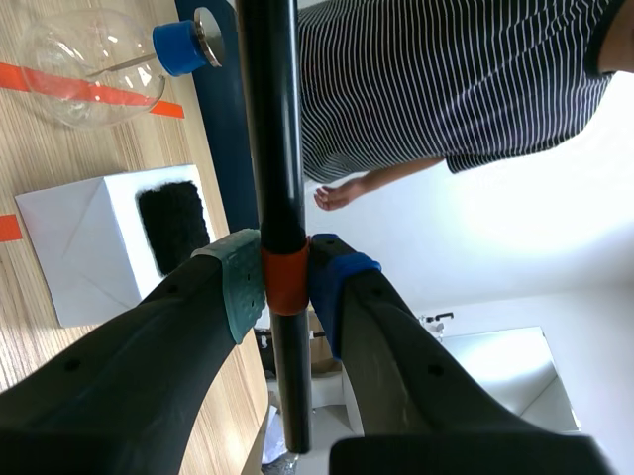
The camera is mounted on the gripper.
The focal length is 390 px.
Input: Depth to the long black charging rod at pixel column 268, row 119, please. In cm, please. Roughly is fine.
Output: 9
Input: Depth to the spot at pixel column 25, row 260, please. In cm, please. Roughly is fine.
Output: 29
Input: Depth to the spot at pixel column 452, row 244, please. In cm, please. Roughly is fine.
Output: 208
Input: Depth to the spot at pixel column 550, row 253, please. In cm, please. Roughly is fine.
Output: 216
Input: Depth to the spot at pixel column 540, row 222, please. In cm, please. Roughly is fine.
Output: 197
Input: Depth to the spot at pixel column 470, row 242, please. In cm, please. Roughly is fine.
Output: 207
